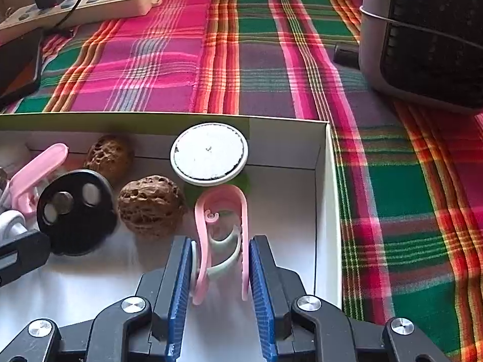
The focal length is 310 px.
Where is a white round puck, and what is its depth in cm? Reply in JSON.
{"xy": [208, 152], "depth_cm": 13.3}
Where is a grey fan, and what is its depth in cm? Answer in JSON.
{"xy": [443, 10], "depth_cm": 12.7}
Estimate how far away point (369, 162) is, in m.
0.16
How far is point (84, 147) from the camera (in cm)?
17.3
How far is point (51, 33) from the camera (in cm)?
32.7
